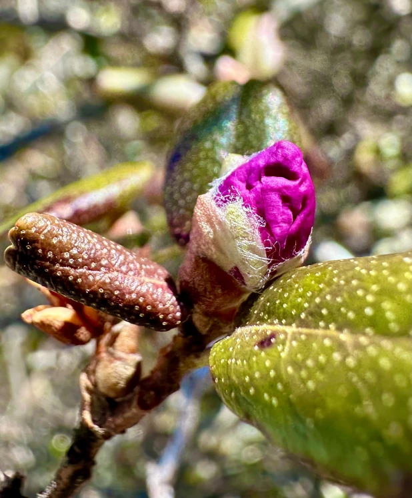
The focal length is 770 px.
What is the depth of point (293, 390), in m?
0.054
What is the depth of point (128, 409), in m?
0.074
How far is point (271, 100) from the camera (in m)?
0.083
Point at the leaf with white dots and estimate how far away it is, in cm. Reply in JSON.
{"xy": [325, 398], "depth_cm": 5.2}
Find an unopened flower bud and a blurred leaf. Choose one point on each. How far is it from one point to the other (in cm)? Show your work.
Unopened flower bud: at (250, 226), depth ≈ 6.4 cm
Blurred leaf: at (221, 138), depth ≈ 7.8 cm
Gap in the image plane ≈ 1.0 cm
Depth gap = 7.8 - 6.4 = 1.4 cm
Distance = sqrt(gap in the image plane^2 + depth gap^2) = sqrt(1.0^2 + 1.4^2) = 1.7 cm
